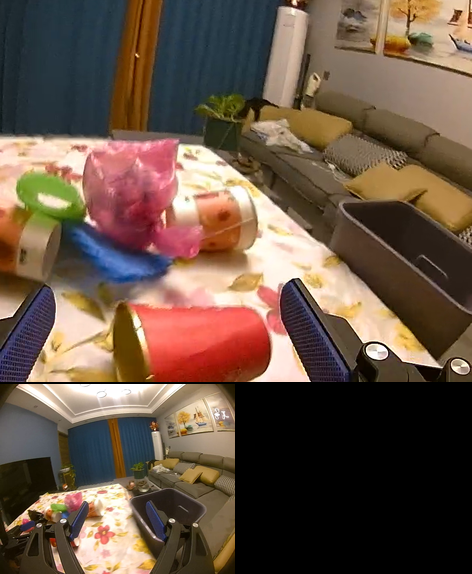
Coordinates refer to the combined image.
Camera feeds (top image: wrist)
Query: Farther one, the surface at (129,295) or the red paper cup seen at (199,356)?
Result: the surface at (129,295)
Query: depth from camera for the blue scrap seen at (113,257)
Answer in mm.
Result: 246 millimeters
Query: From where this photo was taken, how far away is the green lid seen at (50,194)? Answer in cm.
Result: 21.6 centimeters
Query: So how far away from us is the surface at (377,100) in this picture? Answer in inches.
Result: 101.5 inches
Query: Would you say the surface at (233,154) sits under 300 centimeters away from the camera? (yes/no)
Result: yes
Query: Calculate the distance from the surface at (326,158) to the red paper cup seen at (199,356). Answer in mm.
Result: 2390 millimeters
